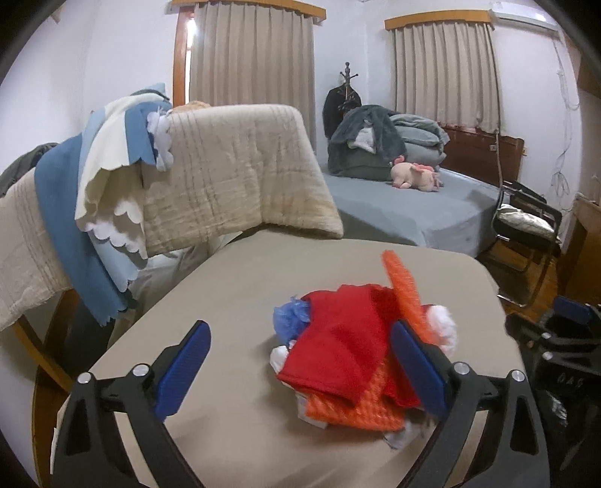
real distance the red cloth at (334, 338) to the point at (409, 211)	0.763 meters
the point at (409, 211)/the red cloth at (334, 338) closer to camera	the red cloth at (334, 338)
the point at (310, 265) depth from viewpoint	0.417 meters
